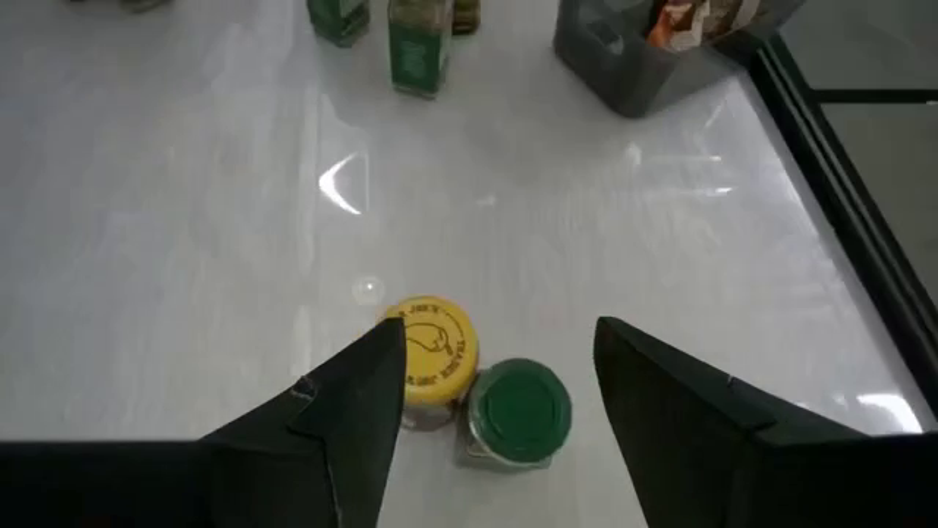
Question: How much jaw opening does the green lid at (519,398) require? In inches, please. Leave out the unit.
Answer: 1.7

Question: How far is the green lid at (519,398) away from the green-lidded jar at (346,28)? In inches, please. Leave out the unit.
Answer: 14.6

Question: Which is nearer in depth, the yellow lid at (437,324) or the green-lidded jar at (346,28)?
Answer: yellow lid

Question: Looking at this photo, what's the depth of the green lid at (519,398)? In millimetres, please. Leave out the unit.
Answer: 205

